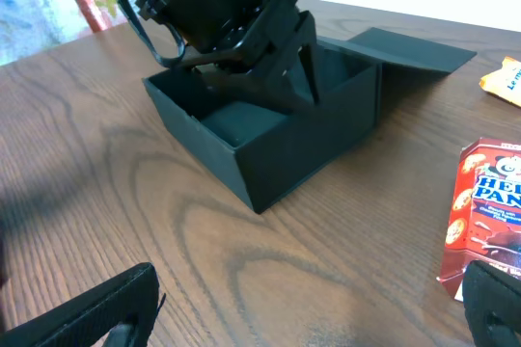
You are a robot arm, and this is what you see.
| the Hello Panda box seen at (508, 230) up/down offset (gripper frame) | 5.0 cm down. |
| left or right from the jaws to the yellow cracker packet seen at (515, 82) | Right. |
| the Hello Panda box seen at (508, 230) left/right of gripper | Right. |
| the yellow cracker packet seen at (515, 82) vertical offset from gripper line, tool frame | 1.6 cm up. |
